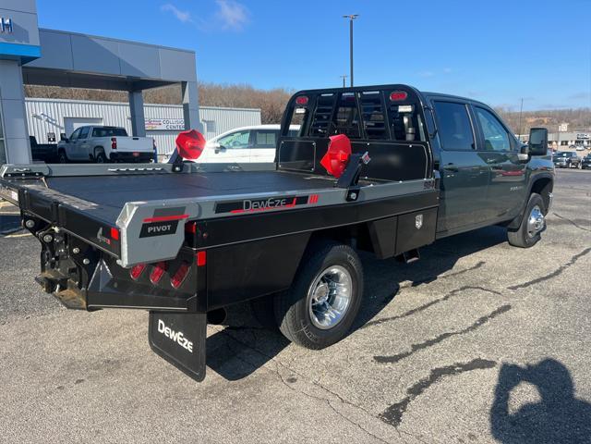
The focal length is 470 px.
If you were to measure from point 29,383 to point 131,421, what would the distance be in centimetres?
92

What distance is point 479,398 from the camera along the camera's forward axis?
10.1 feet

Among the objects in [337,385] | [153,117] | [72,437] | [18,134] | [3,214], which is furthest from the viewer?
[153,117]

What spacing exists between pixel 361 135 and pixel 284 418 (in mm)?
3325

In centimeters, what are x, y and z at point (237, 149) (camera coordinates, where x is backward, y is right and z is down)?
(-1262, -154, -194)

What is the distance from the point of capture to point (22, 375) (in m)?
3.30

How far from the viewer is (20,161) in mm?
13359

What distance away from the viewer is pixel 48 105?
32.1m

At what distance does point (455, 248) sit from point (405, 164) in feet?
9.33

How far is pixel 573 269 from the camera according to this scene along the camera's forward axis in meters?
6.07

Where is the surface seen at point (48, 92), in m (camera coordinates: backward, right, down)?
(-56.00, -29.27, -15.37)

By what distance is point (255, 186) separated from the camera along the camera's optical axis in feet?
14.5

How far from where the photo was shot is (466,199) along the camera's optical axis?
5.31 meters

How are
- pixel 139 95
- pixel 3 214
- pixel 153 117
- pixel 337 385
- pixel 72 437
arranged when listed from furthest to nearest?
pixel 153 117 > pixel 139 95 > pixel 3 214 > pixel 337 385 > pixel 72 437

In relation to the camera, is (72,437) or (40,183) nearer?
(72,437)

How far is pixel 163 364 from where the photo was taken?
3473mm

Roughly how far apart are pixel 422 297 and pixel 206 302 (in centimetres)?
293

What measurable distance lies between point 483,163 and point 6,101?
41.7 ft

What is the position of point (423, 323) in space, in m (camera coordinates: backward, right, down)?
(-4.29, 1.16, 0.92)

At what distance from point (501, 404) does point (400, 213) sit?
5.44 ft

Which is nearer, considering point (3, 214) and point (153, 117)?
point (3, 214)

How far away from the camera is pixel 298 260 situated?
3221mm

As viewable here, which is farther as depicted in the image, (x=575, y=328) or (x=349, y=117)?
(x=349, y=117)
